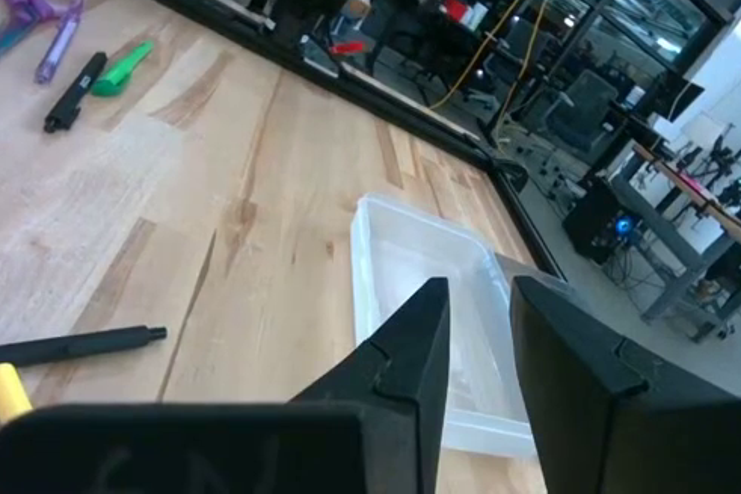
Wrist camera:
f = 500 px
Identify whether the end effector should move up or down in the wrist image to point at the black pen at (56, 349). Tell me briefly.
The answer is down.
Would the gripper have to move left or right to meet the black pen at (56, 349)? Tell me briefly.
Easy: left.
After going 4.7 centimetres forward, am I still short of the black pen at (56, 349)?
yes
